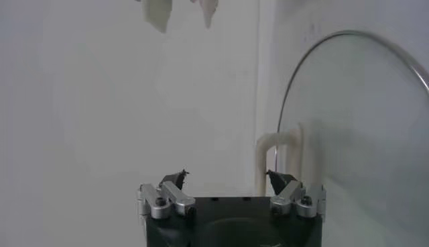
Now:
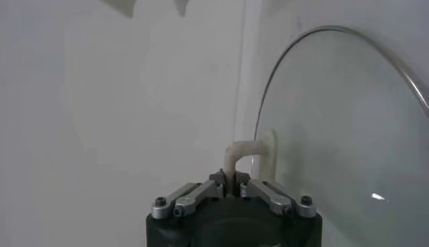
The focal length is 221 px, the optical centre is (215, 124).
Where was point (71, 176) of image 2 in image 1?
[106, 180]
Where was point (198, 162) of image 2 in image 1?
[221, 163]
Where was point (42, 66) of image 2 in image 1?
[80, 81]
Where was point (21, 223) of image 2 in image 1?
[64, 224]
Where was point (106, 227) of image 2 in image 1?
[138, 227]
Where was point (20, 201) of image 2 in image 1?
[63, 203]
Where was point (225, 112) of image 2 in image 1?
[245, 114]
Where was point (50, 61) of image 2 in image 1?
[87, 76]
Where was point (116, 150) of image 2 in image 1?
[145, 154]
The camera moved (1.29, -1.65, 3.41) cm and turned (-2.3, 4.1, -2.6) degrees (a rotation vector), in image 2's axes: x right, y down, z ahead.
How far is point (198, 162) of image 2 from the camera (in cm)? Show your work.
Same point in image 1: (221, 163)
Lens distortion: small
With the camera's turn undone = (221, 163) rotated by (2.3, -4.1, 2.6) degrees = (204, 154)
Shift in y = 154 - 162 = -8 px, too small to triangulate
Estimated depth ~ 56.9 cm
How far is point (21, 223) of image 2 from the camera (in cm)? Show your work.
Same point in image 1: (64, 224)
Lens distortion: small
With the camera's turn undone = (64, 224) rotated by (2.3, -4.1, 2.6) degrees = (38, 211)
Shift in x = 38 - 21 = 17 px
Pixels from centre = 38 - 215 = -177 px
Depth = (focal length * move right - pixels from centre * move ahead) / shift = (221 * 1.29 - (-177) * 3.41) / 17 = (285.09 - (-603.57)) / 17 = 888.66 / 17 = 52.3 cm
